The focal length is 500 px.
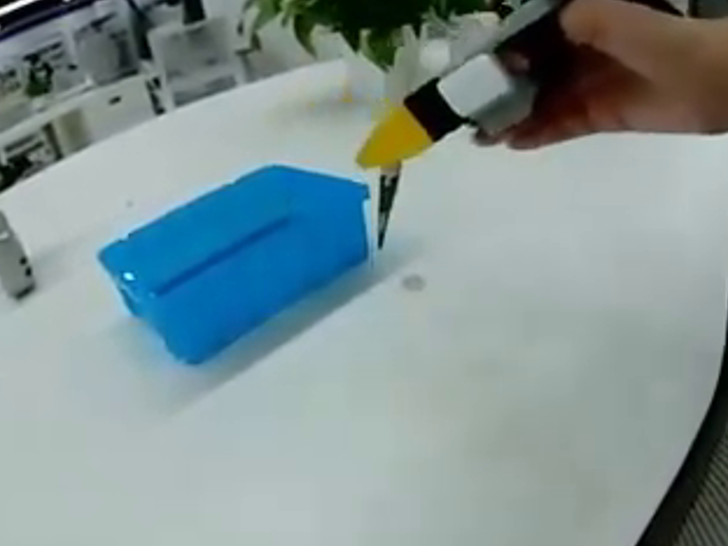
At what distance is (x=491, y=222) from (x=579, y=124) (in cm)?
14.8

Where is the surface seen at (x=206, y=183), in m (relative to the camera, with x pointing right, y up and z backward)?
(-0.184, 0.112, -0.562)

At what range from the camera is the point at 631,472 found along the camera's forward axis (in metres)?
0.18

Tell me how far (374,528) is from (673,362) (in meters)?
0.19

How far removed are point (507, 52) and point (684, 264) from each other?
0.739ft

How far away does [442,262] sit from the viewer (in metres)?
0.34

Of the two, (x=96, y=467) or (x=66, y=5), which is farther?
(x=66, y=5)

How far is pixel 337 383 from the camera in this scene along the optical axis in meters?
0.25

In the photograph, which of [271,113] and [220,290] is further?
[271,113]

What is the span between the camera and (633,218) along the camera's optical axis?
376mm

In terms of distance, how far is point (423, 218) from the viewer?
403 millimetres

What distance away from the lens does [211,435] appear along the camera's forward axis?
9.13 inches

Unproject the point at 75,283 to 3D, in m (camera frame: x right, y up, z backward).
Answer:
(-0.266, -0.002, -0.401)

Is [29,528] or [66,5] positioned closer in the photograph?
[29,528]

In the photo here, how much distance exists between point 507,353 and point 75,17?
5.91 meters

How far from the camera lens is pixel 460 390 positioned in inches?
9.48

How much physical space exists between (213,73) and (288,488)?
2.92 metres

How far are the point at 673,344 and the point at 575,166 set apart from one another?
27.5 cm

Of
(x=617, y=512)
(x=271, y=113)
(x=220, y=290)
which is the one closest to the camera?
(x=617, y=512)

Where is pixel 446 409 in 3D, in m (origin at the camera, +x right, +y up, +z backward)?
(0.041, -0.065, -0.231)

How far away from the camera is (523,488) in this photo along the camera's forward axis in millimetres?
188

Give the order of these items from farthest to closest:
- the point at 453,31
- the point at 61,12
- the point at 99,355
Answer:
the point at 61,12, the point at 453,31, the point at 99,355

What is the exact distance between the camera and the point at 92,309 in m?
0.36
